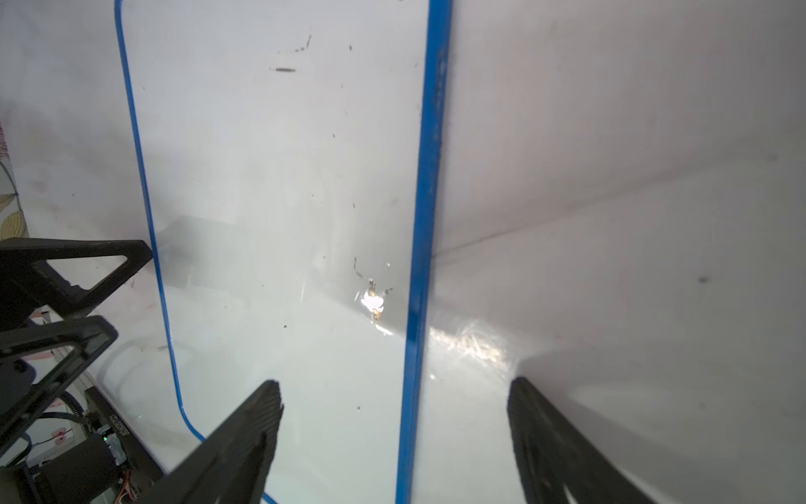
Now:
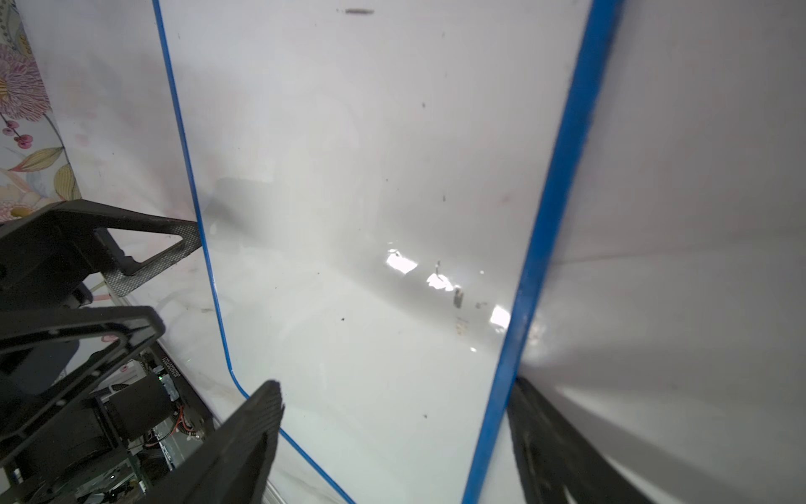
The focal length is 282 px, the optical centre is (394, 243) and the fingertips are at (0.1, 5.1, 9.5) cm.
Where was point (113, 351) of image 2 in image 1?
[66, 364]
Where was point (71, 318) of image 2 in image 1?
[23, 335]
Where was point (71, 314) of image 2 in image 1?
[22, 332]
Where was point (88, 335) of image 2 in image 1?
[40, 350]
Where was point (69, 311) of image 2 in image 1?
[20, 331]
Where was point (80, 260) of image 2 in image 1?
[23, 296]
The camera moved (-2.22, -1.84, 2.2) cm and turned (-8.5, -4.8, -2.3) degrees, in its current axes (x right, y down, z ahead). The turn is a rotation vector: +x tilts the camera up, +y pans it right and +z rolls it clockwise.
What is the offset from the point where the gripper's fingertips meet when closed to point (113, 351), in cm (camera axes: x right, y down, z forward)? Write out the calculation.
Same point in image 1: (66, 364)
Lens distortion: small
With the camera's turn undone = (66, 364) rotated by (8.5, 4.8, 2.3) degrees = (126, 298)
Parallax in y = 298 - 351 = -53 px
Pixels from centre = 298 - 243 = 55 px
Depth = (focal length · move down - pixels from centre · move ahead) / parallax = (282 · (-1.84) - 55 · 2.2) / (-53) = (-518.88 - 121) / (-53) = -639.88 / (-53) = 12.1 cm
Right of the camera ≈ -12.1 cm
Down from the camera ≈ 4.3 cm
From the fingertips = (right, down, depth) - fingertips = (-12.1, 4.3, 12.1) - (0.1, 5.1, 9.5) = (-12.2, -0.8, 2.6) cm
Would closing now pinch that exact spot? no
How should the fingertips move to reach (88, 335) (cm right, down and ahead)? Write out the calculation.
Same point in image 1: (40, 350)
Lens distortion: small
With the camera's turn undone = (40, 350) rotated by (8.5, 4.8, 2.3) degrees = (104, 285)
Parallax in y = 285 - 335 = -50 px
Pixels from centre = 285 - 243 = 42 px
Depth = (focal length · move down - pixels from centre · move ahead) / parallax = (282 · (-1.84) - 42 · 2.2) / (-50) = (-518.88 - 92.4) / (-50) = -611.28 / (-50) = 12.2 cm
Right of the camera ≈ -13.3 cm
Down from the camera ≈ 3.7 cm
From the fingertips = (right, down, depth) - fingertips = (-13.3, 3.7, 12.2) - (0.1, 5.1, 9.5) = (-13.4, -1.4, 2.7) cm
Would closing now pinch that exact spot? no
